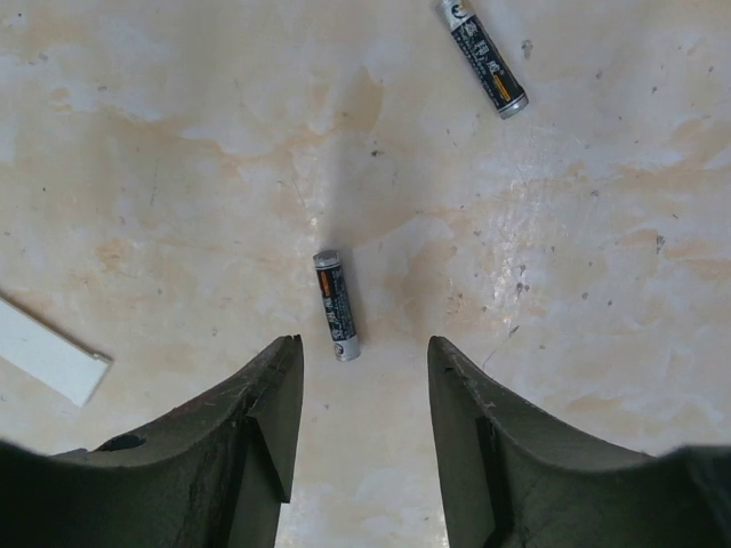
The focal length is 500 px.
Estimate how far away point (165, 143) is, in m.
0.178
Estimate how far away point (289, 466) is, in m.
0.127
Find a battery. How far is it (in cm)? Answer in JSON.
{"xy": [329, 268], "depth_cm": 18.0}
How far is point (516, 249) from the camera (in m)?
0.183
